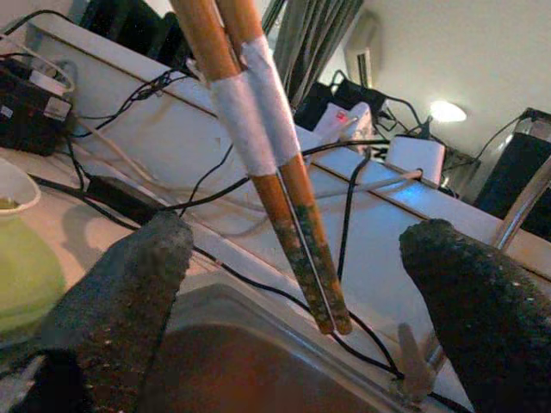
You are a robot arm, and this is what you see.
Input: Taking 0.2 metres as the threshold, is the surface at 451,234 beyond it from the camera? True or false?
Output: false
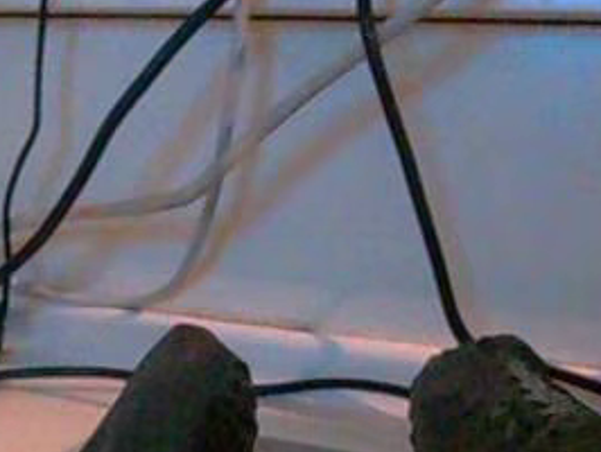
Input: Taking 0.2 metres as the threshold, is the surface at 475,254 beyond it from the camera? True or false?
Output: true
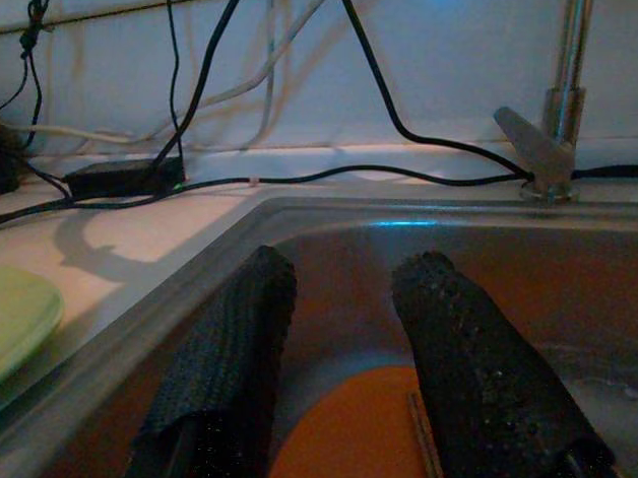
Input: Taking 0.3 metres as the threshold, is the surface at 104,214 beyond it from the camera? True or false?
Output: true
